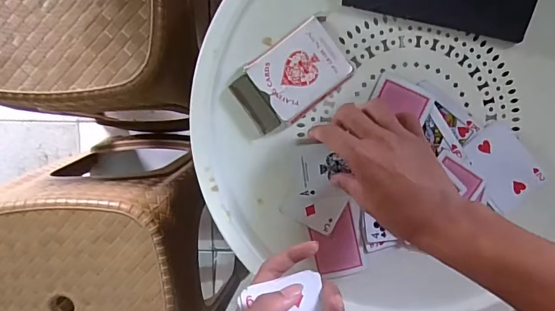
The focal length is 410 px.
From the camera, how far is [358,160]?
13.46 inches

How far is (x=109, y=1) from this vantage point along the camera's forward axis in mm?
476

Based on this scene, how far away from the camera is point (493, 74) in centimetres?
41.8

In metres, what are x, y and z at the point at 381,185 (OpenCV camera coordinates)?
(0.086, 0.025, 0.333)

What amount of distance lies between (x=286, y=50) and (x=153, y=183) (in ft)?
0.95

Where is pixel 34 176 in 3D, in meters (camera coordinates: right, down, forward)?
(-0.377, 0.033, 0.659)

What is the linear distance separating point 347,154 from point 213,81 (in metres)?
0.16

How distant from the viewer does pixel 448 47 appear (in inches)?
16.47

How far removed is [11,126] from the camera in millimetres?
977

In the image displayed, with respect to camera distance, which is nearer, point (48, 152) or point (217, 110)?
point (217, 110)

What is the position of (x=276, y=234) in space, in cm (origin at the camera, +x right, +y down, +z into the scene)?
(-0.1, 8.6, 44.6)

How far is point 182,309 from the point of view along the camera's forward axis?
1.760 ft

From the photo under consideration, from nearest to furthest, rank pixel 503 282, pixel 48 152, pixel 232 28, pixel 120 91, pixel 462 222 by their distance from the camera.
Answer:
1. pixel 503 282
2. pixel 462 222
3. pixel 232 28
4. pixel 120 91
5. pixel 48 152

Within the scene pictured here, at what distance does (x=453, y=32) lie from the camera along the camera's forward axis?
41.7 cm

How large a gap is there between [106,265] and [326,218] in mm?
278

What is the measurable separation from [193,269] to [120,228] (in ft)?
0.41

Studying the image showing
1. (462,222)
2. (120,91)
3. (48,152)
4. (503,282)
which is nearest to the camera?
(503,282)

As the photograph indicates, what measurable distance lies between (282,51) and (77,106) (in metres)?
0.27

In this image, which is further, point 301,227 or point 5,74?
point 5,74

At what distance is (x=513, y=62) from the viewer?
414 mm

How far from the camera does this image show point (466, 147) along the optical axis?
0.43m

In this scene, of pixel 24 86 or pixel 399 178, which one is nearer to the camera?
pixel 399 178

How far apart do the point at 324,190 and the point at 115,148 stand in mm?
524
